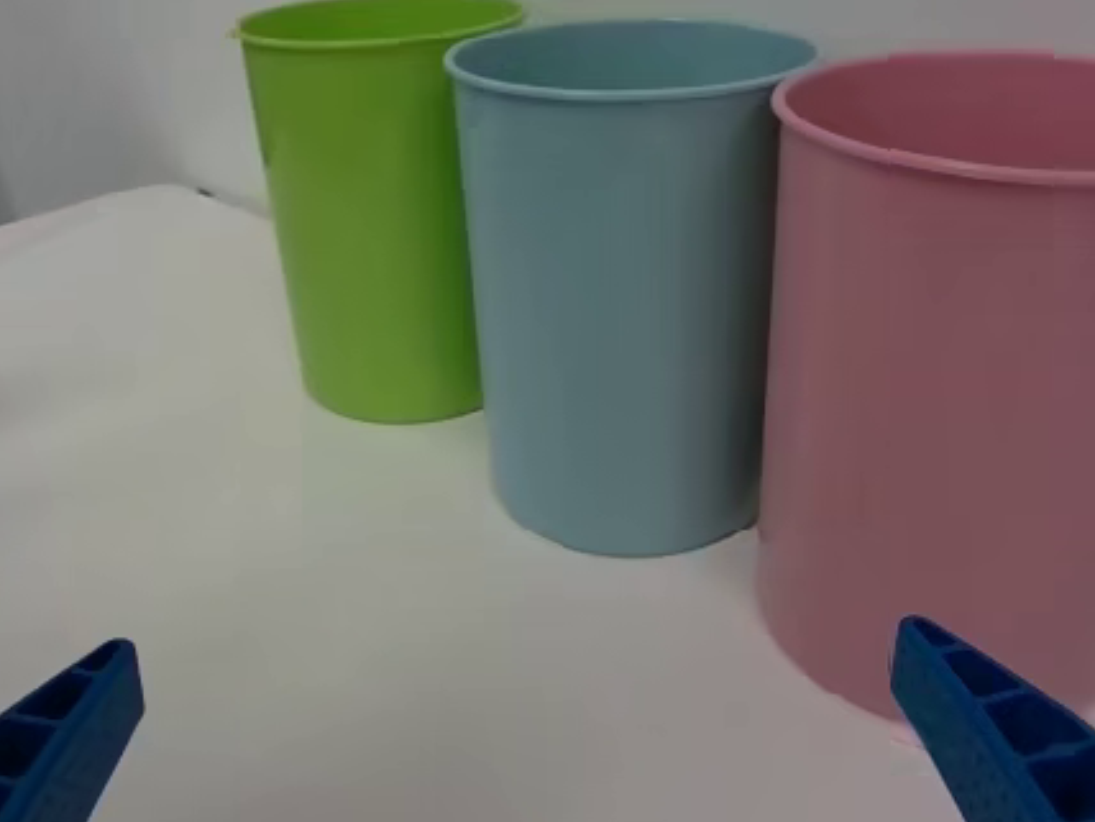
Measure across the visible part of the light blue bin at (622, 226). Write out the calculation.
Real size ≈ 26.6 cm
Edges: (629, 21), (629, 554)
Apparent size = 554 − 21 = 533 px
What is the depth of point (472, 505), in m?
0.525
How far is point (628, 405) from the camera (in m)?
0.440
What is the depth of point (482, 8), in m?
0.601
